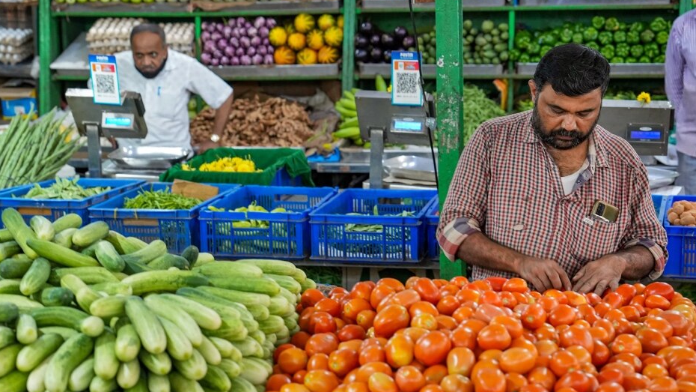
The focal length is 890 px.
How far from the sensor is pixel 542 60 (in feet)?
9.54

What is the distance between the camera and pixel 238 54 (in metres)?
7.83

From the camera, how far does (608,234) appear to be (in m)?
3.13

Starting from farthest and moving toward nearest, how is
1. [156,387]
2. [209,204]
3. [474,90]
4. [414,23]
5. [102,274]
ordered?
[474,90] > [209,204] > [414,23] > [102,274] > [156,387]

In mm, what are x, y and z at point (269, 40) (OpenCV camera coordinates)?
(-696, -1378, 7872)

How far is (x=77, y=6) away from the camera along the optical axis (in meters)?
7.96

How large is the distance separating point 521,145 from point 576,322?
981 mm

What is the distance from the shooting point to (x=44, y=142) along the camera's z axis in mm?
5419

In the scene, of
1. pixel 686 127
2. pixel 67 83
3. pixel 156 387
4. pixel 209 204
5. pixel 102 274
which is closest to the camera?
pixel 156 387

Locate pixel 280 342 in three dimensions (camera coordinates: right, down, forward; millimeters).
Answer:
(-183, 395, 2388)

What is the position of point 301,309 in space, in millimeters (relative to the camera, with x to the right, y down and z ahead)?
(-136, 334, 2616)

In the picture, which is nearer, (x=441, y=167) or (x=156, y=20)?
(x=441, y=167)

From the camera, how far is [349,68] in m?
7.72

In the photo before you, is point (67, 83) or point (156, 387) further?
point (67, 83)

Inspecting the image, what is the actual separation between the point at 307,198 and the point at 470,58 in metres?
3.38

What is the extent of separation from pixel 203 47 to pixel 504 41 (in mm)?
2664

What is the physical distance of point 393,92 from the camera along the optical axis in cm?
464

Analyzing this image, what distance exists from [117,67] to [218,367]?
3.41 m

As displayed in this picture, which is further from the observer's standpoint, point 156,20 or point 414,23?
point 156,20

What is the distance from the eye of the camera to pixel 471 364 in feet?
6.75

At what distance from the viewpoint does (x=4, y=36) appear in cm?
814

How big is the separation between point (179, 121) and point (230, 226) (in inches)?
92.8

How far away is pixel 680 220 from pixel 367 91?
1.75 metres
